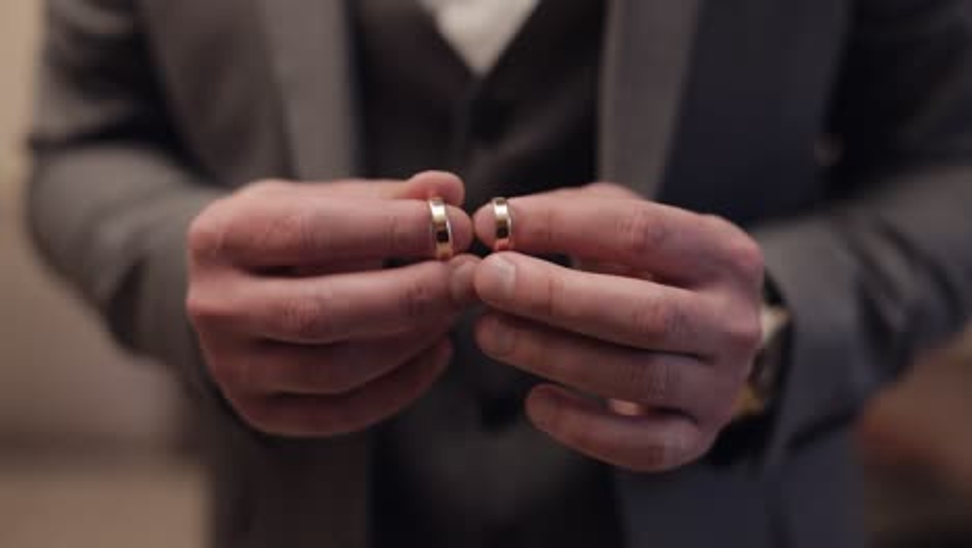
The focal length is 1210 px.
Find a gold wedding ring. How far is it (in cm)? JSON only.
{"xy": [441, 229], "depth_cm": 37.3}
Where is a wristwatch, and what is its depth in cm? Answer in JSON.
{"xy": [765, 364], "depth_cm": 47.4}
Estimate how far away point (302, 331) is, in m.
0.38
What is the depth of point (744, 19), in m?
0.46
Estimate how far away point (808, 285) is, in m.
0.48
